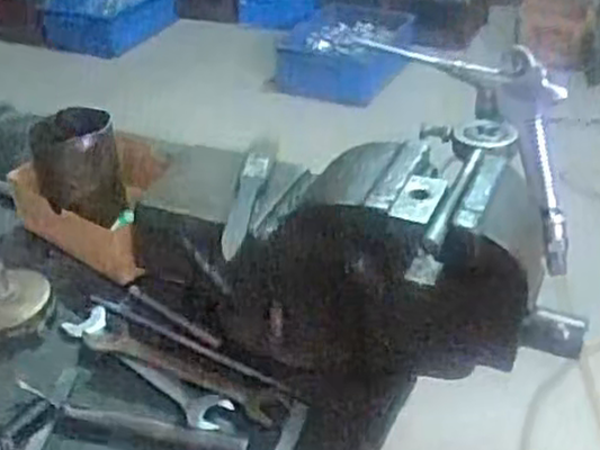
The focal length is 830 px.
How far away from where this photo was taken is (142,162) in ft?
2.75

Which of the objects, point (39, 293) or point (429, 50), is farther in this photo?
point (429, 50)

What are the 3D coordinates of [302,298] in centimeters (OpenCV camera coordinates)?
(0.2, 5.4, 60.7)

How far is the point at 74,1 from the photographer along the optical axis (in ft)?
8.90

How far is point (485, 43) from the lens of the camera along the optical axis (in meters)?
2.82

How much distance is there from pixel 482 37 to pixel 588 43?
1.171 ft

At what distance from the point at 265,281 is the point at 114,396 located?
13.9cm

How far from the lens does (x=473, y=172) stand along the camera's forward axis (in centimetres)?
57.9

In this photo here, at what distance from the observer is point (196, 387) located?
609 millimetres

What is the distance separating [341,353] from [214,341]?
4.04 inches

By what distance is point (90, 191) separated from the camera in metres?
0.77

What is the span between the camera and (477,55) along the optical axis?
9.319 ft

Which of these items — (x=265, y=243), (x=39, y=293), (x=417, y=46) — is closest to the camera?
(x=265, y=243)

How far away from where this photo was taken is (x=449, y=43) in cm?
280.6

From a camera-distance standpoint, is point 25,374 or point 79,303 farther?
point 79,303

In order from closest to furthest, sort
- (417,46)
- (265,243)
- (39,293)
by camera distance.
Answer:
(265,243) < (39,293) < (417,46)

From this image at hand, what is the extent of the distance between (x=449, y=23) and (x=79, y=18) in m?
1.25

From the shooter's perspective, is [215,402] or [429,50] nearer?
[215,402]

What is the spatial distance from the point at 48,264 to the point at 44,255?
0.064ft

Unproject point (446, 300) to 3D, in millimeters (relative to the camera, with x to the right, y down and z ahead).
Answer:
(103, 54, 587)

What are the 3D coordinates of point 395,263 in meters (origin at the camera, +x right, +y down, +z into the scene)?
(0.067, 0.027, 0.579)

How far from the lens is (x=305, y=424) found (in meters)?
0.58

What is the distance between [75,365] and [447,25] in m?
2.39
